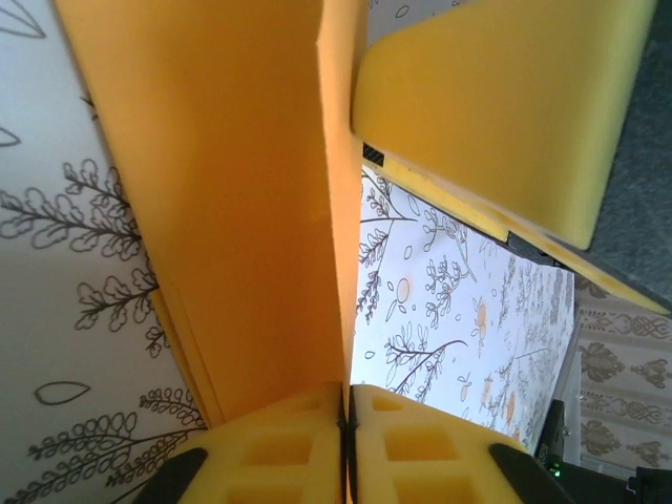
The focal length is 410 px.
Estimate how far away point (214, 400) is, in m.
0.081
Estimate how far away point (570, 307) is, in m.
0.511
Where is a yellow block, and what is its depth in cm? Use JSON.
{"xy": [498, 97], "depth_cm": 5.1}
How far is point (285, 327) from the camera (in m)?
0.084
